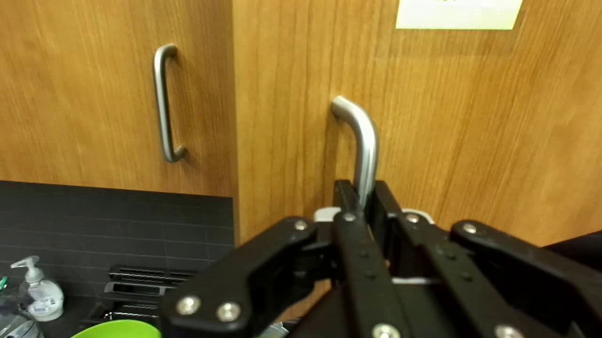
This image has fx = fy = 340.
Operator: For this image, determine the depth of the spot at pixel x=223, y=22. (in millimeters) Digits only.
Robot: 276
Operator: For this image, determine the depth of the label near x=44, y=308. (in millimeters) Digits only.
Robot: 768
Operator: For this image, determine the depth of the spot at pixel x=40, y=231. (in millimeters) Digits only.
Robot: 754
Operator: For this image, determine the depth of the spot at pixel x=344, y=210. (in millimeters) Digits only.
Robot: 138
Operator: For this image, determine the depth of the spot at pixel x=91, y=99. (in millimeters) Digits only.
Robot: 315
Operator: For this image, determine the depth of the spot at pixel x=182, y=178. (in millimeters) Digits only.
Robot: 347
